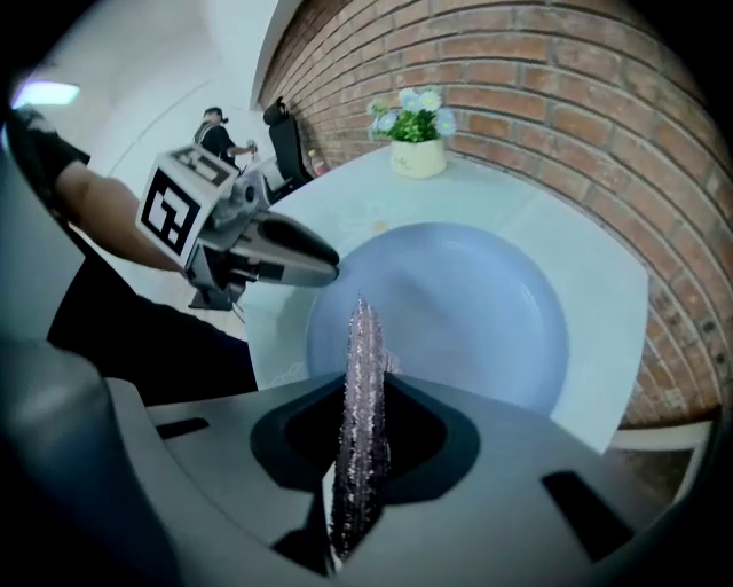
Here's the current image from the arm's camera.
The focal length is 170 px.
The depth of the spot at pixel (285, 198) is 46.0 cm.
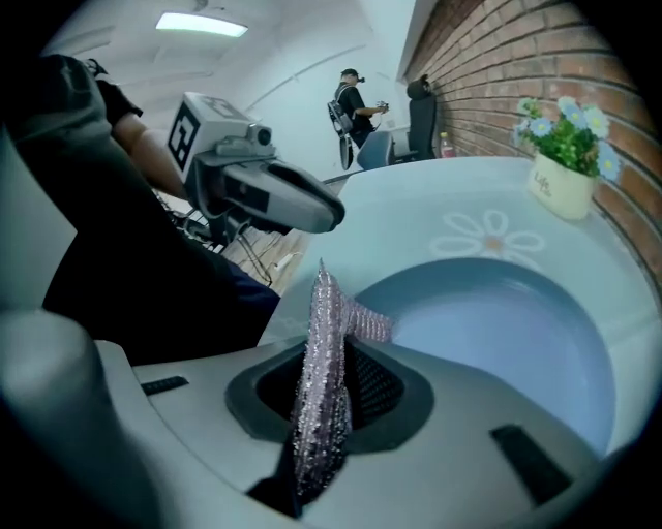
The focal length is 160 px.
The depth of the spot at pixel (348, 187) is 40.7 cm.
